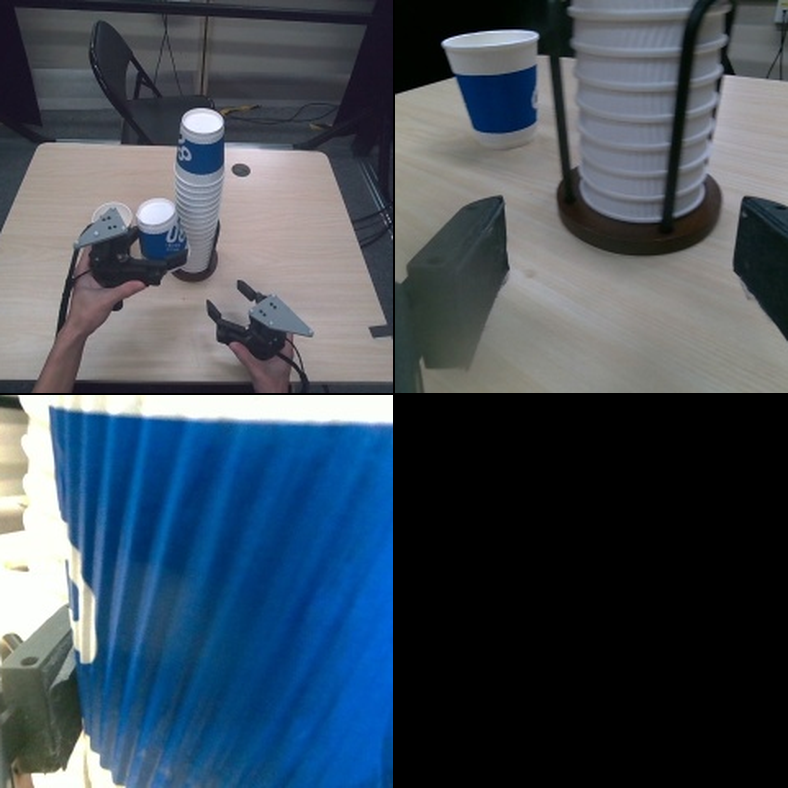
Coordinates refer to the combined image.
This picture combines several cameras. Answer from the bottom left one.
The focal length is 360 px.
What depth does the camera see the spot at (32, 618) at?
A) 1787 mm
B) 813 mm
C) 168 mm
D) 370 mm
D

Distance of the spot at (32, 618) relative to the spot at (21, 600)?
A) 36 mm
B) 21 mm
A

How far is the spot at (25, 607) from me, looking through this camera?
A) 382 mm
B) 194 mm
A

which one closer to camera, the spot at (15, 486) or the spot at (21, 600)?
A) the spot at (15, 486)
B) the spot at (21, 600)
B

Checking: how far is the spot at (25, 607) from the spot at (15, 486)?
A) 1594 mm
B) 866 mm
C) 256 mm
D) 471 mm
A

